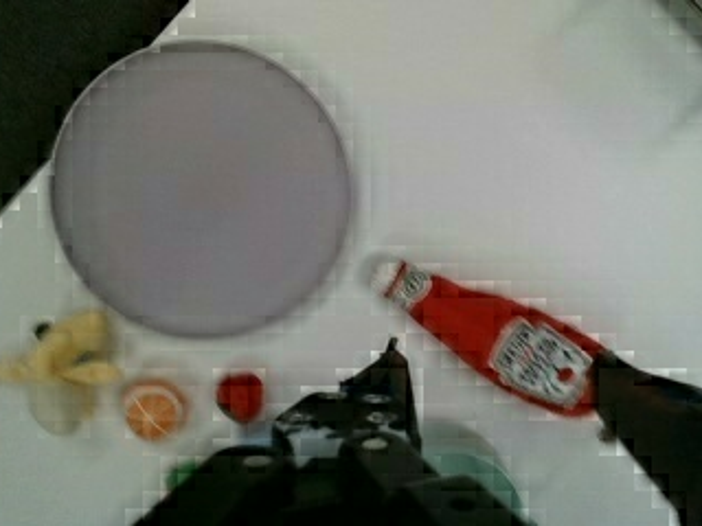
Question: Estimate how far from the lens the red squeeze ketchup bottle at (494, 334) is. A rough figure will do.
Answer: Approximately 55 cm.

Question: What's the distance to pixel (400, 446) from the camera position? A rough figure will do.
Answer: Approximately 11 cm.

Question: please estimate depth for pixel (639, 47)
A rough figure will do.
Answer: Approximately 58 cm.

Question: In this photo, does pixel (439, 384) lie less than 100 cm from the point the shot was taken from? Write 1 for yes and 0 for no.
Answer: 1

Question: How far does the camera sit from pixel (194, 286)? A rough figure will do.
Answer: Approximately 57 cm.

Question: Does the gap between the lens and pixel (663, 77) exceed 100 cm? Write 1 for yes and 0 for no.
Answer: 0

